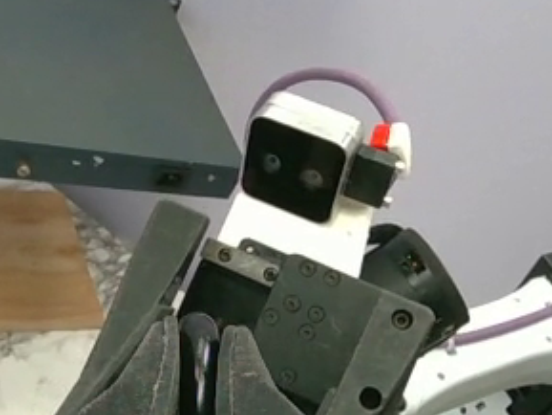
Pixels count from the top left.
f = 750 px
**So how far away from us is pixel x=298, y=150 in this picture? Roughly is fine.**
Around 30 centimetres

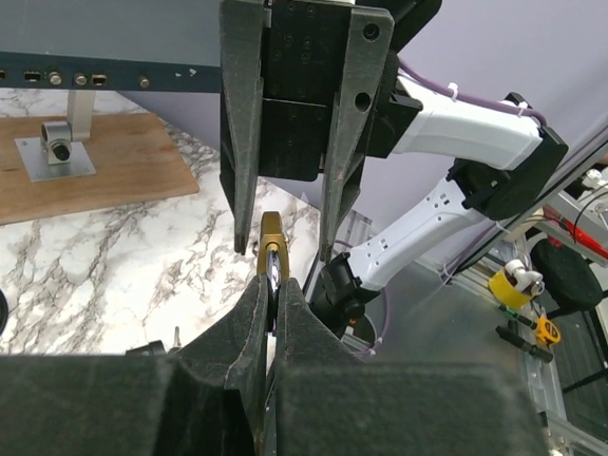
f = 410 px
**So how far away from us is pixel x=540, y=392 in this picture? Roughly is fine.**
Around 85 centimetres

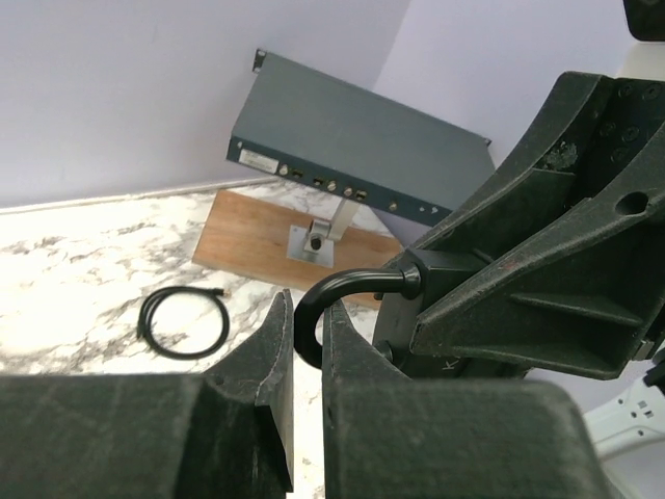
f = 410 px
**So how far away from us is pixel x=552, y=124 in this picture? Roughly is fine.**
Around 16 centimetres

